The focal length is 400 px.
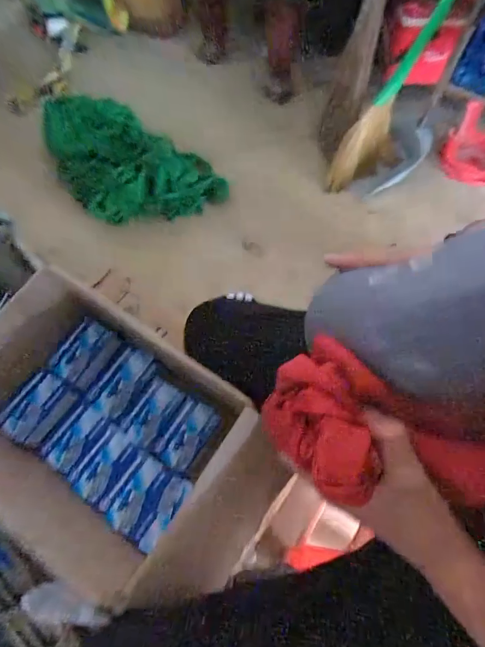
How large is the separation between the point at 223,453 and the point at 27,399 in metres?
0.359

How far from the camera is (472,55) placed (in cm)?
117.7

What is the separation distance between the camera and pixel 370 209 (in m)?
1.283

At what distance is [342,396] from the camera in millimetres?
260

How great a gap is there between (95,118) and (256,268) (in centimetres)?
65.9

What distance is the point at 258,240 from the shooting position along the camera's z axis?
4.346 ft

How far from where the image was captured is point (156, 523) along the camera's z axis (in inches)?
20.85

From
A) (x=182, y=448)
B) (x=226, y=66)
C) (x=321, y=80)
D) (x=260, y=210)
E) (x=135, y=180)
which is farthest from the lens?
(x=226, y=66)

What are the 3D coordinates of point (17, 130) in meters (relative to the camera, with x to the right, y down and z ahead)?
(-0.885, -0.760, 1.557)

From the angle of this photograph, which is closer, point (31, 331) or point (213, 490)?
point (213, 490)

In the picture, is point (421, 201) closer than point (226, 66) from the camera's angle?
Yes

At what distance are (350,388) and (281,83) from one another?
165.3cm

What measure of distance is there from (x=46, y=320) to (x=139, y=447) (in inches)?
9.23

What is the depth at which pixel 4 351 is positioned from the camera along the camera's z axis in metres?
0.591

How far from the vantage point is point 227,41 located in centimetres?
152.6

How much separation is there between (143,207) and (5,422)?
829 millimetres

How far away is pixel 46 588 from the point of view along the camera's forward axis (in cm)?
53.1

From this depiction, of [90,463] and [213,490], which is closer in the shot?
[213,490]

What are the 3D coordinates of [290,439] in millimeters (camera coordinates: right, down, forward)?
(32, 78, 267)

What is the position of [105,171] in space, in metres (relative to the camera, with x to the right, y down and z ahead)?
(-0.391, -0.434, 1.129)

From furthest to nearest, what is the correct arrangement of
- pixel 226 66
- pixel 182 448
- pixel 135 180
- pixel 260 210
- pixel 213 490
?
pixel 226 66
pixel 260 210
pixel 135 180
pixel 182 448
pixel 213 490

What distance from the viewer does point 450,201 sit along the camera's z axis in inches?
50.33

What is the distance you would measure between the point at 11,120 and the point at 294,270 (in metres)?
1.215
